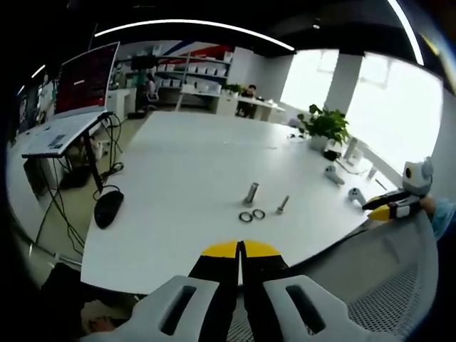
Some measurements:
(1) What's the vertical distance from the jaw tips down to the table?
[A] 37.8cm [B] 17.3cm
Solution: [B] 17.3cm
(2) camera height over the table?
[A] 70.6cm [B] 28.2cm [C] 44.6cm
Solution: [B] 28.2cm
